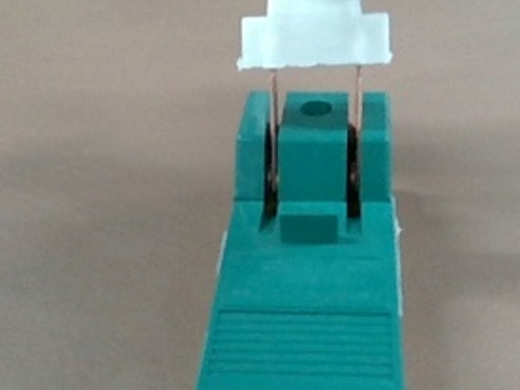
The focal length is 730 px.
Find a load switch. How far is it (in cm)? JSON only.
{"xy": [301, 310], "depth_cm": 16.7}
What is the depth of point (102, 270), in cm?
22.7
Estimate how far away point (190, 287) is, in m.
0.219
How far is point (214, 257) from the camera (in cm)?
23.0
